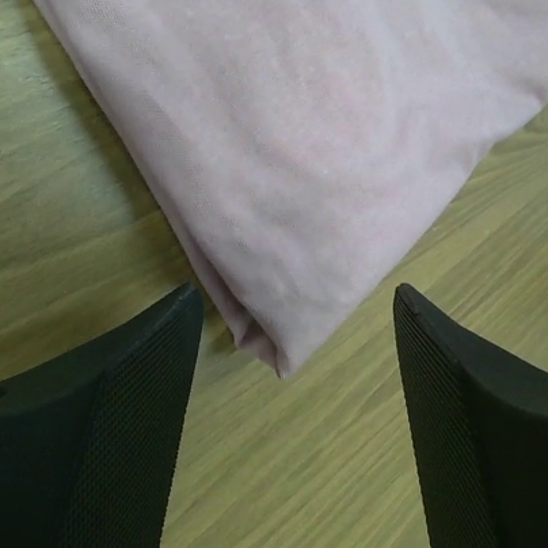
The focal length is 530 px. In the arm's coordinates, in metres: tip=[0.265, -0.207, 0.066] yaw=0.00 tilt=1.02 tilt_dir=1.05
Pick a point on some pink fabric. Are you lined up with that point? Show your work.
Pink fabric: at (305, 65)
Spot straight below the gripper: (243, 284)
Error right in the picture ≈ 0.021 m
Error up in the picture ≈ 0.071 m
Picture right, in the arm's axes = (cos(yaw), sin(yaw)) = (cos(0.00), sin(0.00)) = (1.000, 0.000)
Picture up, in the arm's axes = (-sin(yaw), cos(yaw)) = (0.000, 1.000)
Move = error right * picture right + error up * picture up = 0.021 * (1.000, 0.000) + 0.071 * (0.000, 1.000) = (0.021, 0.071) m
Target = tip + move = (0.265, -0.207) + (0.021, 0.071) = (0.286, -0.136) m
Distance to move = sqrt(0.021^2 + 0.071^2) = 0.074 m
Lined up (within 0.02 m)? 0.074 >= 0.02, so no
